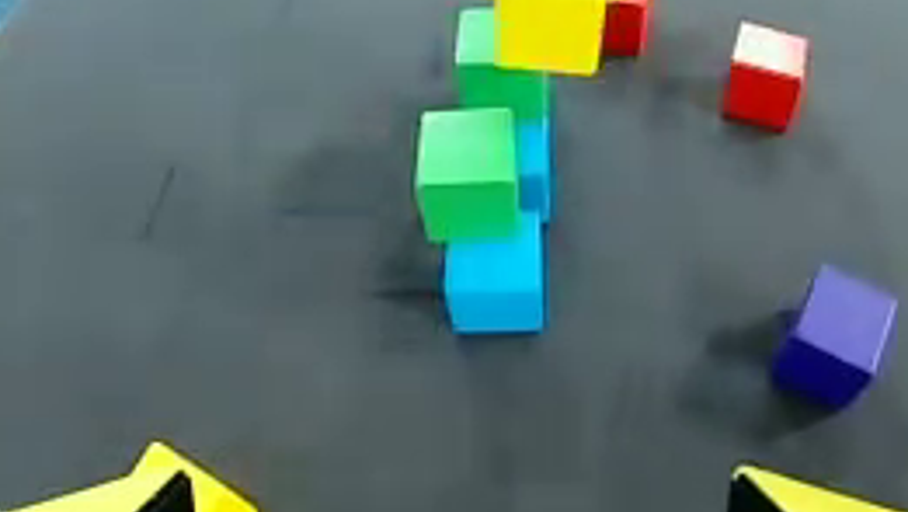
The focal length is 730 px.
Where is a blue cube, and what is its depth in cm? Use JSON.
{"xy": [488, 280], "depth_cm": 22.8}
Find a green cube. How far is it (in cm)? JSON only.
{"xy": [467, 144], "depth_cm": 22.3}
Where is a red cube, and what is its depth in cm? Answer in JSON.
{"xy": [767, 57], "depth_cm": 27.3}
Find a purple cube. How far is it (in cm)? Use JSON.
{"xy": [829, 353], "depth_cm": 19.9}
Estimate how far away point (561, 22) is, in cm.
20.0
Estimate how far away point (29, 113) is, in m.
0.35
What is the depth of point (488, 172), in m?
0.22
